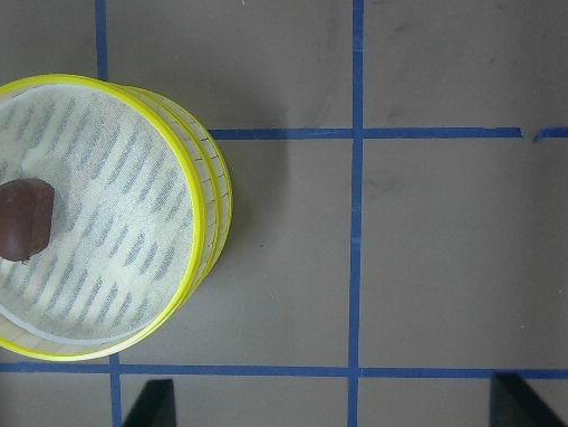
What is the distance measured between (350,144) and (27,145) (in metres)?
0.28

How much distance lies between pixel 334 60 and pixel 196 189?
0.19 m

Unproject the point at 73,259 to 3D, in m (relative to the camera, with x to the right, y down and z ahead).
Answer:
(-0.174, 0.038, 0.432)

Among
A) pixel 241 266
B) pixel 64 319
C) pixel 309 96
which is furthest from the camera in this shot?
pixel 241 266

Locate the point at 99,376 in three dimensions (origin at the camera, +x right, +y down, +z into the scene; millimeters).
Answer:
(-190, 167, 543)

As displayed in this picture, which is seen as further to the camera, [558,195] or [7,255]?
[558,195]

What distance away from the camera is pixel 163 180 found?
1.364 ft

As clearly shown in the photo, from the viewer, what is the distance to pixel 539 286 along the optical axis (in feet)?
1.64

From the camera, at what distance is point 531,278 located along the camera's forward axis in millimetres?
498

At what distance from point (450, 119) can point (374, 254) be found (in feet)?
0.48

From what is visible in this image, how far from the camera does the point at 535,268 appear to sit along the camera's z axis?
496 millimetres

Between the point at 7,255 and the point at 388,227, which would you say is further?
the point at 388,227

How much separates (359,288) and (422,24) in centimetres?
25.7

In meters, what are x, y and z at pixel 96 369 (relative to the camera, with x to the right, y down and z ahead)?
(-0.193, 0.160, 0.542)

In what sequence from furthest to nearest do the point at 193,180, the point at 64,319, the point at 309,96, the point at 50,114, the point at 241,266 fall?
the point at 241,266, the point at 309,96, the point at 64,319, the point at 50,114, the point at 193,180

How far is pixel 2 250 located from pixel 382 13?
0.38 meters

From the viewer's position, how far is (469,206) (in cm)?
49.0

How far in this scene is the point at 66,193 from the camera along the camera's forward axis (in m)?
0.42

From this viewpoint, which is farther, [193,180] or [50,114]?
[50,114]

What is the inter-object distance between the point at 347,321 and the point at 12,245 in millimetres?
306

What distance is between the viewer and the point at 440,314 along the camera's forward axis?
50.9 cm

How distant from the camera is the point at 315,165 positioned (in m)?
0.49

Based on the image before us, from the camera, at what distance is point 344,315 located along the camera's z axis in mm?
515
